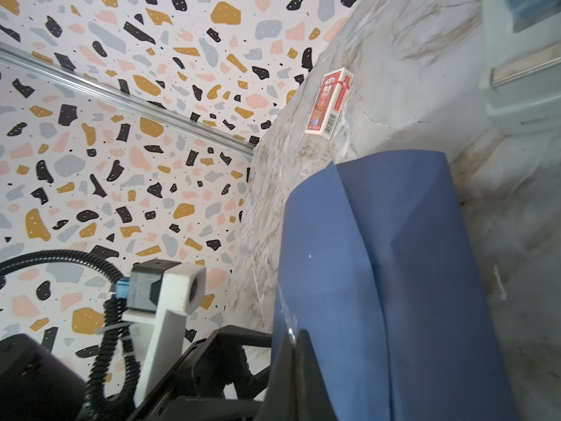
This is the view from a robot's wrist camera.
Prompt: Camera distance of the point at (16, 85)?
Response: Around 62.3 centimetres

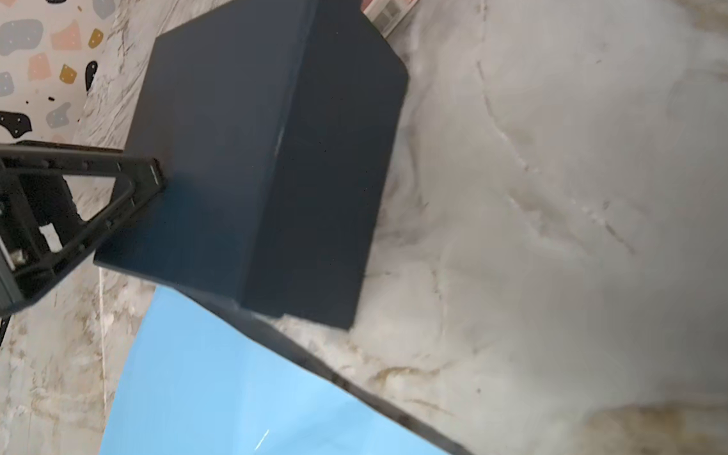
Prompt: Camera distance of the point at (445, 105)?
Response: Around 21.4 centimetres

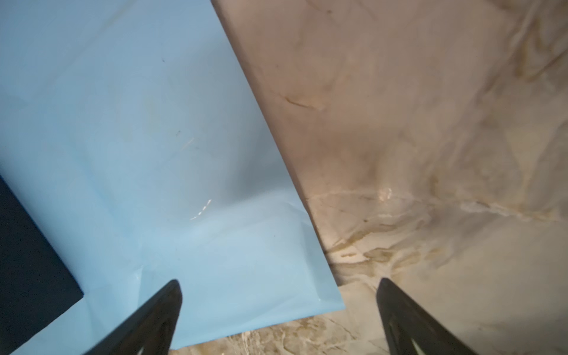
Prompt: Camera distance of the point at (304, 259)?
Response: Around 13.0 centimetres

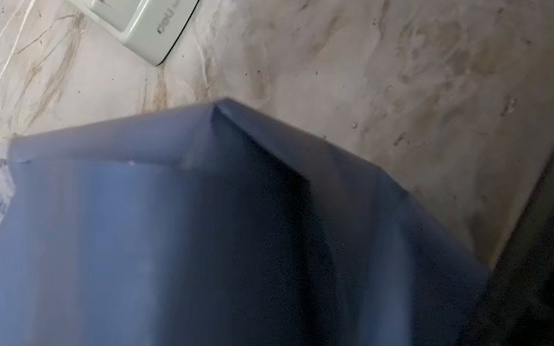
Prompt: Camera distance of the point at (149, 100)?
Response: Around 20.0 centimetres

